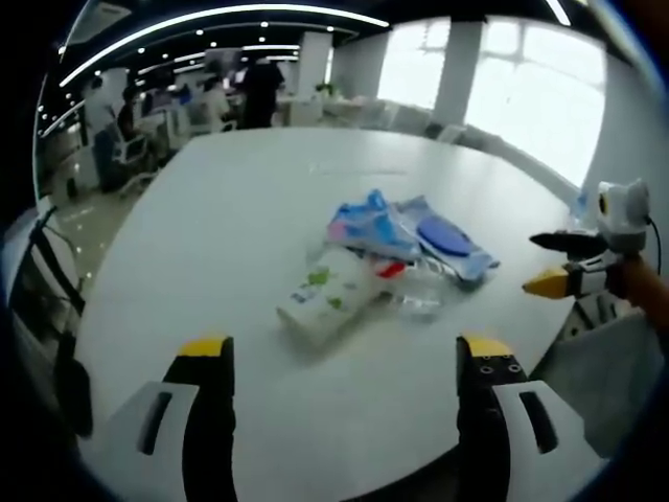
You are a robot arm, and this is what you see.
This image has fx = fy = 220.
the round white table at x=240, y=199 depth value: 39.2 centimetres
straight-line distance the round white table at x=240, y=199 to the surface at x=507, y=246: 57.1 centimetres
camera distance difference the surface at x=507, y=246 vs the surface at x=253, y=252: 10.7 centimetres
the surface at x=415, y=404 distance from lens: 16.2 centimetres
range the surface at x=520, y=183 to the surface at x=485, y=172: 34.9 centimetres
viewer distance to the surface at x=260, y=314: 22.0 centimetres
